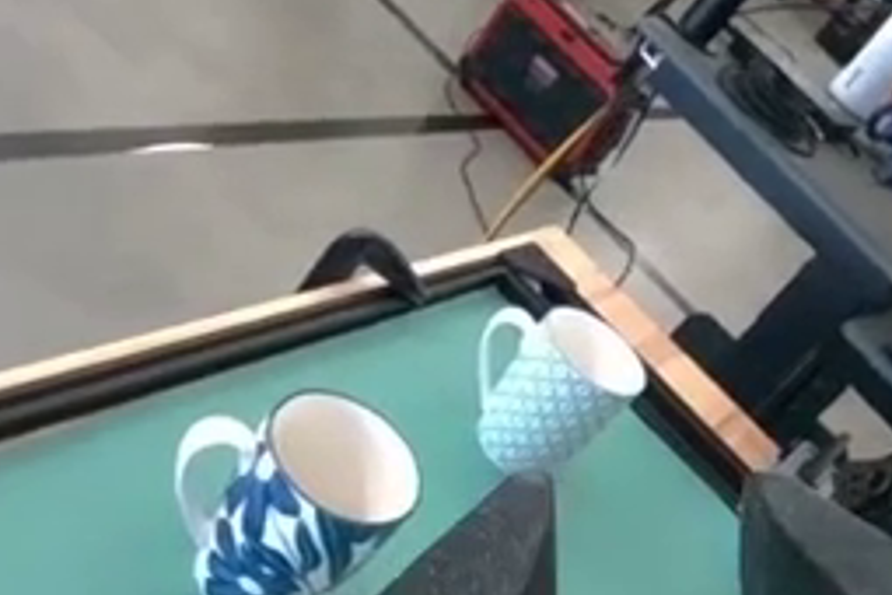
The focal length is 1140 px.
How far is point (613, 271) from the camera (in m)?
2.943
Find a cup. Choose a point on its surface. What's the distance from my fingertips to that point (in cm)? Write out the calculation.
Where the fingertips would meet: at (653, 520), depth ≈ 11.0 cm
Cup: at (323, 488), depth ≈ 53.2 cm
Forward = object depth − fingertip depth = 53.2 − 11.0 = 42.2 cm
Right of the fingertips ≈ -11.6 cm
Down from the fingertips ≈ 5.9 cm
Distance = √(forward² + right² + down²) = √(42.2² + (-11.6)² + 5.9²) = 44.2 cm
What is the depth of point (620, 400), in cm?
76.8
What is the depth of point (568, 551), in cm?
77.2
